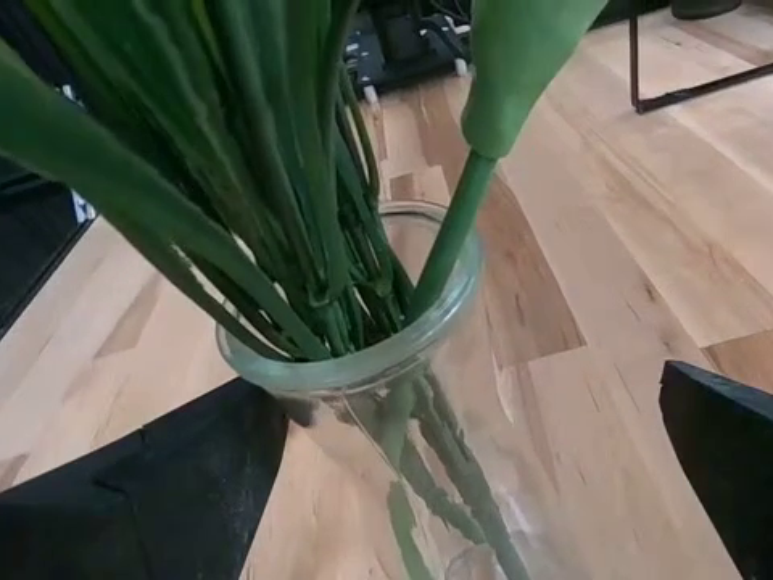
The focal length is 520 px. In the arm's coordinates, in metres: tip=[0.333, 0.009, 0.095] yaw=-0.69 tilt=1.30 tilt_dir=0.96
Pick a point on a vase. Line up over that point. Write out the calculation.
Vase: at (398, 405)
Spot straight below the gripper: (486, 379)
Offset right in the picture ≈ -0.016 m
Offset up in the picture ≈ -0.008 m
Picture right, in the arm's axes = (cos(yaw), sin(yaw)) = (cos(-0.69), sin(-0.69)) = (0.771, -0.637)
Picture up, in the arm's axes = (-sin(yaw), cos(yaw)) = (0.637, 0.771)
Move = offset right × picture right + offset up × picture up = -0.016 × (0.771, -0.637) + (-0.008) × (0.637, 0.771) = (-0.017, 0.004) m
New position = tip + move = (0.333, 0.009) + (-0.017, 0.004) = (0.316, 0.013) m
Length of the move = √((-0.017)² + 0.004²) = 0.017 m
Already lined up (within 0.02 m)? 0.017 < 0.02, so yes
